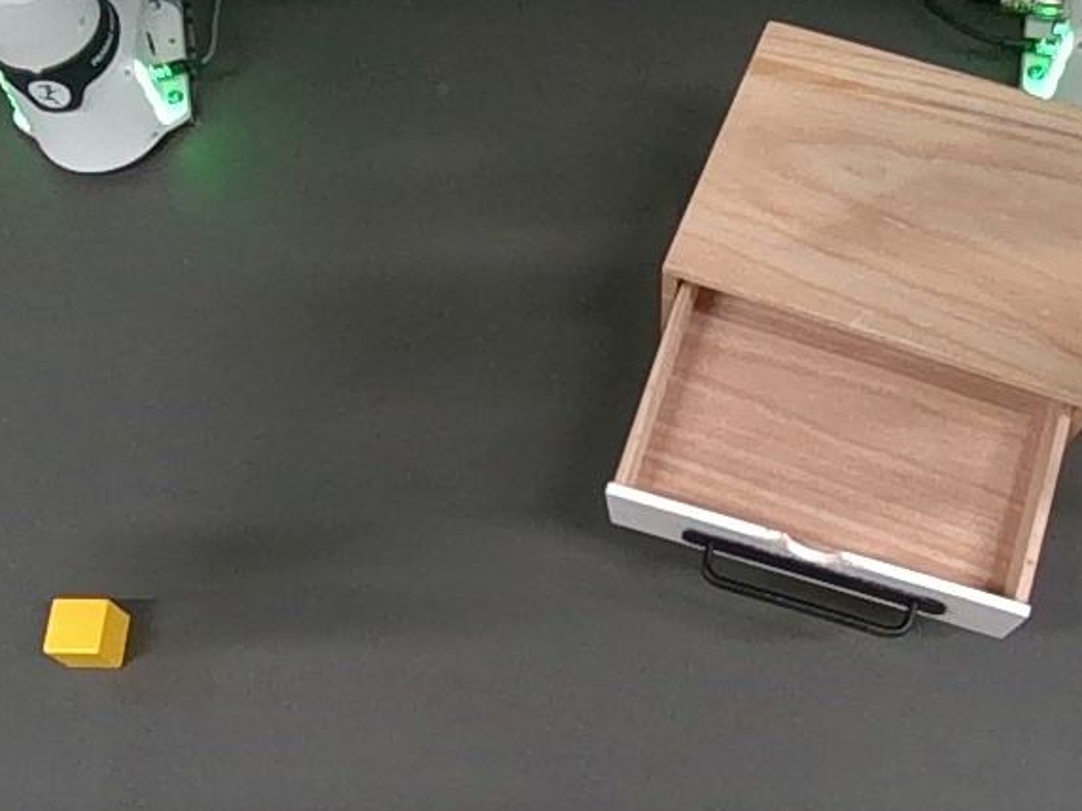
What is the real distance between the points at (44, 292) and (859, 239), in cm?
79.0
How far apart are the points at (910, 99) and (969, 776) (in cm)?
55.5
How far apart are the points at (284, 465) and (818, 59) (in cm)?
58.8
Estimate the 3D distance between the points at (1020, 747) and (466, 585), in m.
0.49
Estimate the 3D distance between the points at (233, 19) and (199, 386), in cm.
43.8
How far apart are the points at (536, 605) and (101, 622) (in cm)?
37.2
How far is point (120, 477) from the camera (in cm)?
114.4
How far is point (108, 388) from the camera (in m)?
1.18
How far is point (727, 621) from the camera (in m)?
1.08
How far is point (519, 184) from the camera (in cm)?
123.1
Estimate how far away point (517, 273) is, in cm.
120.3
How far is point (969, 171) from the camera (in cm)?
97.4
